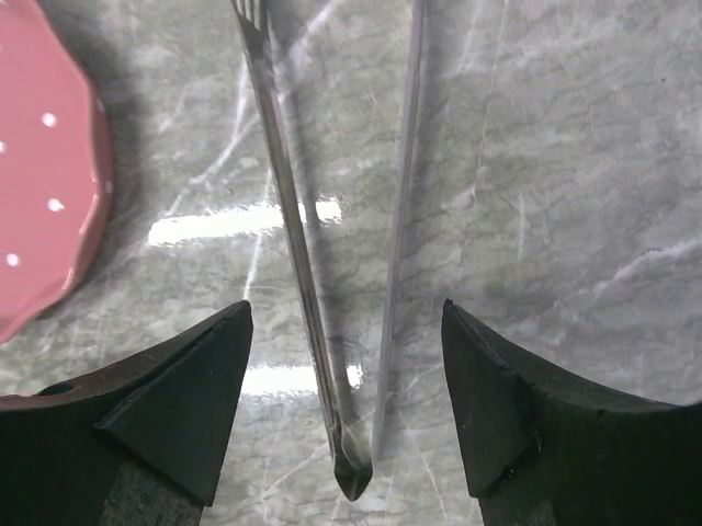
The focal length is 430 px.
Operator: side-to-side offset of the pink dotted plate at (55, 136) from fingertips
(Unit: millimeters)
Robot: 153 mm left.
Operator: Question for the scene: gripper goes 180 mm ahead in its facing direction — is the pink dotted plate still beyond it? Reply YES or NO.
Robot: NO.
